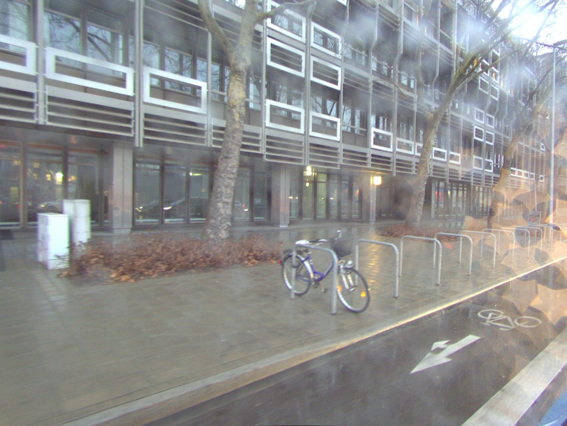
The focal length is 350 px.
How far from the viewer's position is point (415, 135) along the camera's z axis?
22609 millimetres

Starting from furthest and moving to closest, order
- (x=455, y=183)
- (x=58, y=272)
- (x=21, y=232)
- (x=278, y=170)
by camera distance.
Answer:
(x=455, y=183)
(x=278, y=170)
(x=21, y=232)
(x=58, y=272)

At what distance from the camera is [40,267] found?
7111 mm

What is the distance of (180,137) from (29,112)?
14.9 ft

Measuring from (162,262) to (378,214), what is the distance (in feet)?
75.4

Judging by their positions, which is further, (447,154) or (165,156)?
(447,154)

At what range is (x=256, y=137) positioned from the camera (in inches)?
563

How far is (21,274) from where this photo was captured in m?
6.32

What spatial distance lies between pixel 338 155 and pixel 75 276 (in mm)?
13723

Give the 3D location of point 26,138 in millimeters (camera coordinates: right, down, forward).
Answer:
(-9022, -2521, 12771)

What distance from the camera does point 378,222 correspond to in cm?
2278

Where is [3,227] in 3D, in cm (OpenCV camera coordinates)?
(-977, 49, 1277)

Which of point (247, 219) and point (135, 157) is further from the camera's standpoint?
point (247, 219)

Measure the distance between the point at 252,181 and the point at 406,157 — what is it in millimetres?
9956

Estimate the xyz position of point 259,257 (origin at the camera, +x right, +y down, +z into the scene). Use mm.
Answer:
(-540, 1003, 8254)

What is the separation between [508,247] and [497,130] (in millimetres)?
25095

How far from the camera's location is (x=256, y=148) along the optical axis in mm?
15520

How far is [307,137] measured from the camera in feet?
52.8

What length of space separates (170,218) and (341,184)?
11336 mm

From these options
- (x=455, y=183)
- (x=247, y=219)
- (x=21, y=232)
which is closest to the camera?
(x=21, y=232)

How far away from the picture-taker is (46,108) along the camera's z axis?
991cm

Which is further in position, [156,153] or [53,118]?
[156,153]

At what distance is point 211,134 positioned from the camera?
13.1 m
